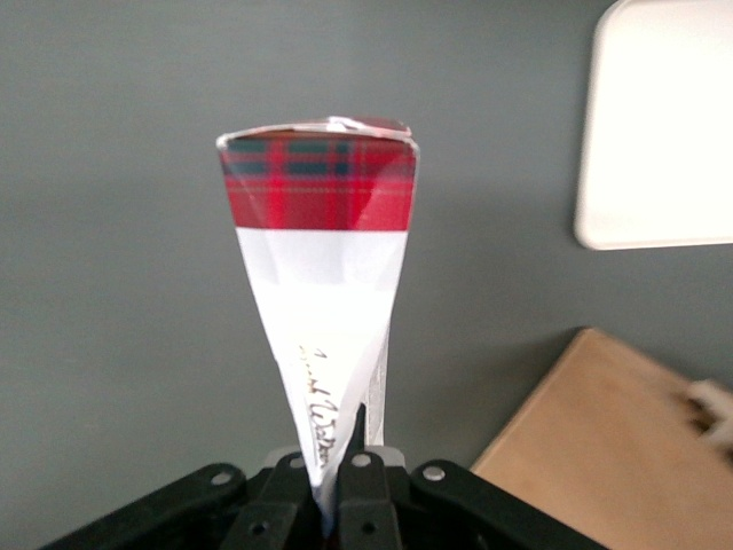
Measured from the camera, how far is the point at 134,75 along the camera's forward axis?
0.477 metres

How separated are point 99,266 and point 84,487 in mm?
387

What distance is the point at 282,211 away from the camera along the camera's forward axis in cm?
10.8

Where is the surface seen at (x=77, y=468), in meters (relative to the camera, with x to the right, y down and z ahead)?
(-0.452, 0.289, 0.683)

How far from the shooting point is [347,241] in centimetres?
11.0

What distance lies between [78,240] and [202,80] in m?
0.253

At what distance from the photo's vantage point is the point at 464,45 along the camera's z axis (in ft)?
1.522

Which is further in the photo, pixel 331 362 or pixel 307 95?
pixel 307 95

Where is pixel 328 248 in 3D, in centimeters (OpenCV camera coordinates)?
(-1.0, -0.8, 11.0)

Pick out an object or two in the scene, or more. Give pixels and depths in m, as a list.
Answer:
- tray (664, 126): 0.487 m
- red cookie box (323, 264): 0.110 m

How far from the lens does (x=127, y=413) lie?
643mm

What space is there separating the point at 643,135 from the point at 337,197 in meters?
0.514

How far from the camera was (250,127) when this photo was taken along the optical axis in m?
0.496

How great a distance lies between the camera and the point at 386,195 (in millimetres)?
109

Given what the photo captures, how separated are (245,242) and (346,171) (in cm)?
3.1

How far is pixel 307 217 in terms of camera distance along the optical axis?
4.24 inches

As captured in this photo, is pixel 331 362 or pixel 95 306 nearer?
pixel 331 362
